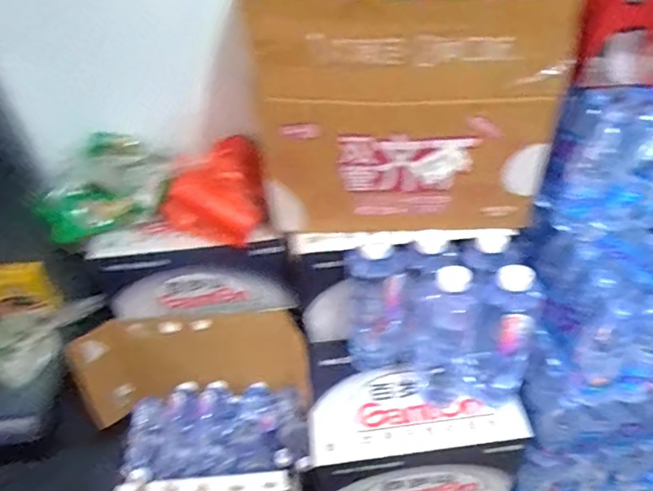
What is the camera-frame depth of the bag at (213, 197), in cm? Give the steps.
Edges: (235, 134), (235, 246)
True size parallel to the image plane ≈ 19.3 cm
Size in pixels = 246 − 134 = 112 px
Focal length ≈ 510 px
Depth = focal length × true size ÷ size in pixels = 510 × 19.3 ÷ 112 = 87.9 cm
